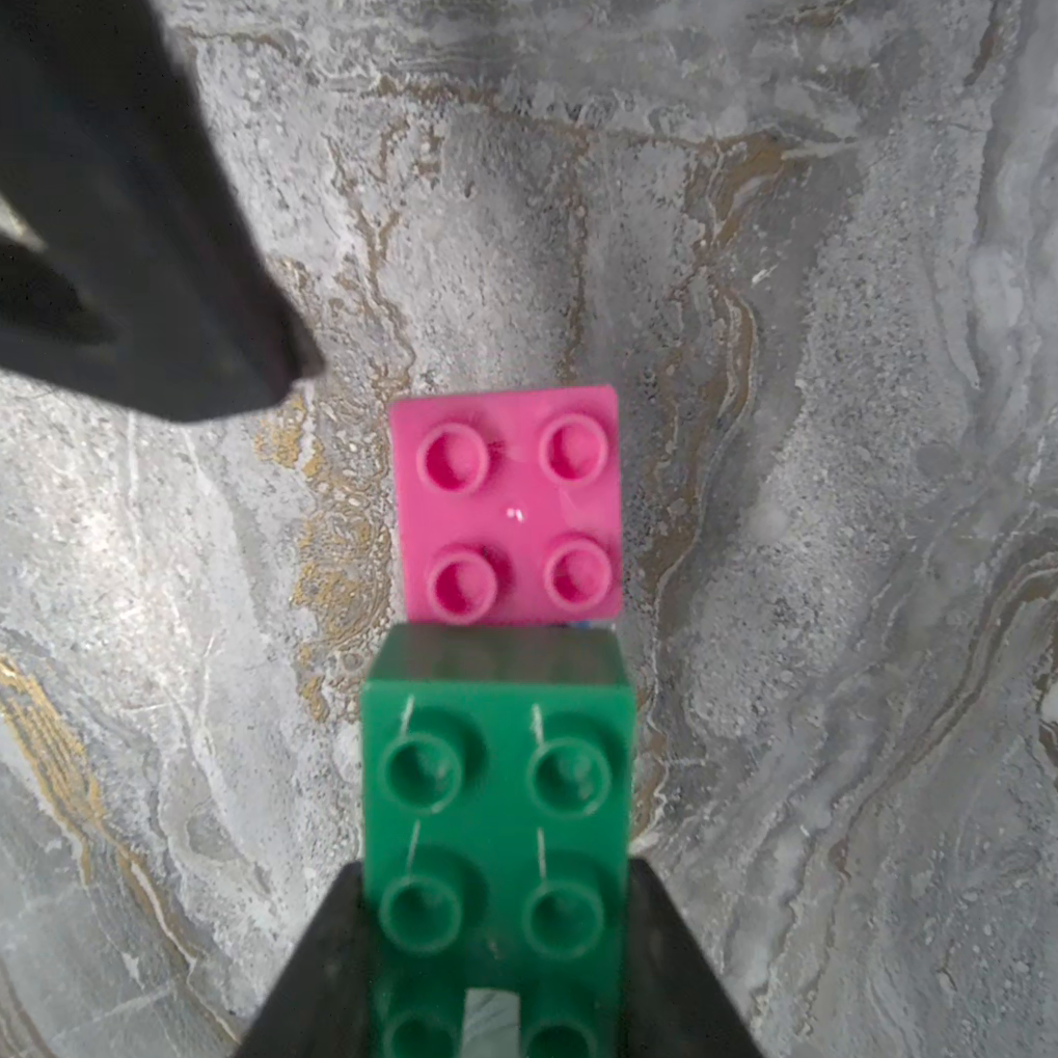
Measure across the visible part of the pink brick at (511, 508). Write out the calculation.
Real size ~ 2.9 cm
Edges: (396, 513), (620, 504)
Size in pixels = sqrt((620 - 396)**2 + (513 - 504)**2) = 224 px
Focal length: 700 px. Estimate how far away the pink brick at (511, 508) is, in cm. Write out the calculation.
Distance from the camera = focal length * real size / size in pixels = 700 * 2.9 / 224 = 9.1 cm
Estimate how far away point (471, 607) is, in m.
0.090
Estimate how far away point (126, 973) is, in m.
0.204
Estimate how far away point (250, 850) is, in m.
0.204
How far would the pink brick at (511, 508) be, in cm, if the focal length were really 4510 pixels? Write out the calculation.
Distance from the camera = focal length * real size / size in pixels = 4510 * 2.9 / 224 = 58.4 cm
